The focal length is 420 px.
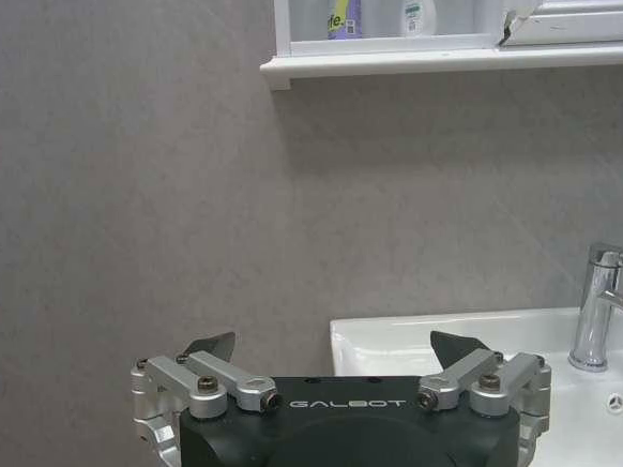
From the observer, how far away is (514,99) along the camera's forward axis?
635 millimetres

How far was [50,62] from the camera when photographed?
0.626 metres

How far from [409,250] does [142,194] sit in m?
0.432

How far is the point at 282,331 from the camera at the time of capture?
703 millimetres

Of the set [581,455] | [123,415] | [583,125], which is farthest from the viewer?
[123,415]

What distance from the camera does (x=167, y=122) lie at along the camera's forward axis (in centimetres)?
64.2

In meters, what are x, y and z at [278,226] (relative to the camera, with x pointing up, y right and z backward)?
(0.011, -0.052, -0.671)

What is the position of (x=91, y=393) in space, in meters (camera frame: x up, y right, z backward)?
(-0.279, -0.383, -0.721)

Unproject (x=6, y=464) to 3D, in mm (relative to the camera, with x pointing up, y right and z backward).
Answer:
(-416, -549, -743)

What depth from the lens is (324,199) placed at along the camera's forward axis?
0.663m

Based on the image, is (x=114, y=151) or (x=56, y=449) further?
(x=56, y=449)

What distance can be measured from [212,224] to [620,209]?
652 millimetres

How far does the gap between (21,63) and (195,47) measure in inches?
10.23

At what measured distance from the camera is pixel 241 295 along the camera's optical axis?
2.270 ft

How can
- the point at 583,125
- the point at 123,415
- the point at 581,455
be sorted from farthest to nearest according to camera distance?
the point at 123,415 → the point at 583,125 → the point at 581,455

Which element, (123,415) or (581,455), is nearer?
(581,455)

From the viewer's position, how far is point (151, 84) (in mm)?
632

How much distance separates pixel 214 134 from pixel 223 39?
0.138 meters

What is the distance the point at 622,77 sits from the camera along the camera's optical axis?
63.0 centimetres

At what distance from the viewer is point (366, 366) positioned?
640mm

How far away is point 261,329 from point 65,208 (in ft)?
1.207

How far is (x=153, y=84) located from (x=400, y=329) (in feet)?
1.762

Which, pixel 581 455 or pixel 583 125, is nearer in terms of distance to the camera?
pixel 581 455
